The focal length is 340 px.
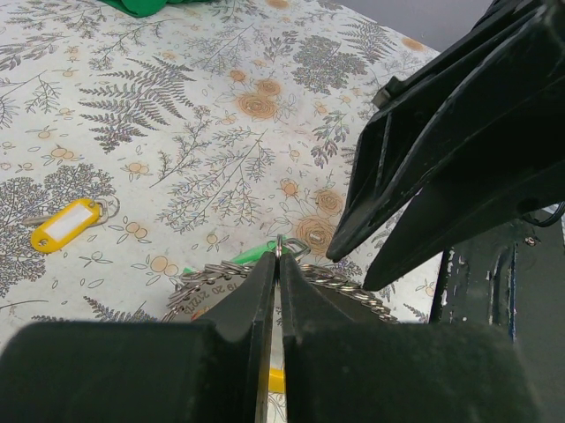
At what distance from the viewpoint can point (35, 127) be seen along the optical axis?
0.284 metres

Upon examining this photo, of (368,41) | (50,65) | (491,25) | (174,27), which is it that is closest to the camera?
(491,25)

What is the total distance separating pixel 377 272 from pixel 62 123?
0.289 m

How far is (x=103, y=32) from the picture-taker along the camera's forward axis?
38.6 cm

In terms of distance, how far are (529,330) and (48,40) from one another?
533mm

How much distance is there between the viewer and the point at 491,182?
0.141 m

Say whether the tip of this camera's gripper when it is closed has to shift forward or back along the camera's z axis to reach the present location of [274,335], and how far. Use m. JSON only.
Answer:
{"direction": "forward", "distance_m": 0.081}

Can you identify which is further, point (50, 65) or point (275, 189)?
point (50, 65)

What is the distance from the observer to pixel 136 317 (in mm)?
216

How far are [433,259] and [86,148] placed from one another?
12.38 inches

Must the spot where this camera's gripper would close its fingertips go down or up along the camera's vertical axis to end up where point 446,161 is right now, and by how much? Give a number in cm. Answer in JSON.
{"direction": "up", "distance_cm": 4.0}

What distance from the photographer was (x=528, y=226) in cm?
35.7

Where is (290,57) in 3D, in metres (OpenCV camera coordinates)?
(0.007, -0.210, 0.453)

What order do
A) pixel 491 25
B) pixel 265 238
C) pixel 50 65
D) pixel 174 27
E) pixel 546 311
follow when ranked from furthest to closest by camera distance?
1. pixel 174 27
2. pixel 50 65
3. pixel 546 311
4. pixel 265 238
5. pixel 491 25

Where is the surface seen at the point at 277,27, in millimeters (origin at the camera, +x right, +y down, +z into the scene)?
(-10, -273, 494)

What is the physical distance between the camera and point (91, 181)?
26.7cm

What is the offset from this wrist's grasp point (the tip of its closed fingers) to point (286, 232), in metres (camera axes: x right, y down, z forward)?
(0.005, -0.005, 0.134)

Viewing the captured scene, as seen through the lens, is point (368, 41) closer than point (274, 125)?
No

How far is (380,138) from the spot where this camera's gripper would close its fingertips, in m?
0.091

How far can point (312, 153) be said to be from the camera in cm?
35.0

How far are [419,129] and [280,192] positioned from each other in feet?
0.522

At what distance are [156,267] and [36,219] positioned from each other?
0.295 ft

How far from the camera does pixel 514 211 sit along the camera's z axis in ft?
0.466

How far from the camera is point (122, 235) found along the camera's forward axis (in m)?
0.246

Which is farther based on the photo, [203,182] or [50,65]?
[50,65]

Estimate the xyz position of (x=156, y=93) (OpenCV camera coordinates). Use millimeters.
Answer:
(-130, -124, 346)

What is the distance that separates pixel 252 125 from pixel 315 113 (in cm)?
8.4
